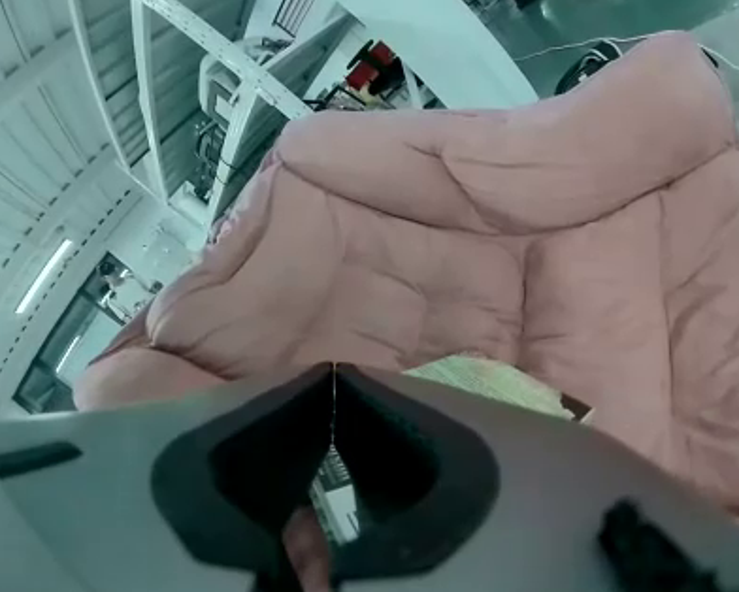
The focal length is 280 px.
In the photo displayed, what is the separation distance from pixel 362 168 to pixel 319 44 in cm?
69.0

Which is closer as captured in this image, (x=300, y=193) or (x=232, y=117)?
(x=300, y=193)

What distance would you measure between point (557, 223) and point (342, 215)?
1.138 feet

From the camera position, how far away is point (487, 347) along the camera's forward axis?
0.413 metres

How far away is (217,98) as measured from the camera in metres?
0.730

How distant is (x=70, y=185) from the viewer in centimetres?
223.1

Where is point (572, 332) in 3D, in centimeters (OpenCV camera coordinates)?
(26.8, 5.9, 35.2)

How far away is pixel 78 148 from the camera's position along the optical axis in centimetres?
193.6

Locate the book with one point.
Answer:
(491, 383)

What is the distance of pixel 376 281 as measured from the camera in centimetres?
45.1

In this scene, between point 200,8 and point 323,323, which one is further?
point 200,8

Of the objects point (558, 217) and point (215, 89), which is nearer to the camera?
point (558, 217)

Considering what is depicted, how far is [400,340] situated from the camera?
42.4cm

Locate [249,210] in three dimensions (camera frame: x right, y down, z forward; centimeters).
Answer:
(-18.9, -13.1, 40.8)

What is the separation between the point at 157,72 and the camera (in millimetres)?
653

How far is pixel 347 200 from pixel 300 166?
112 mm

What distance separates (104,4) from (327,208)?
1345mm

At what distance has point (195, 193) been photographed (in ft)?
5.772
